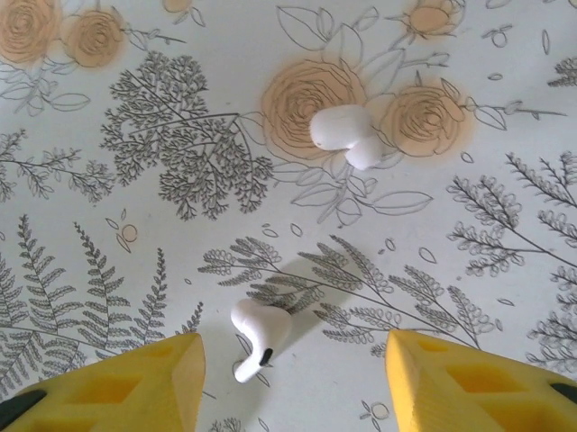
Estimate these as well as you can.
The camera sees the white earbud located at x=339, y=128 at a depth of 12.0 centimeters.
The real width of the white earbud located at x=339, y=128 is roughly 1.6 centimeters.
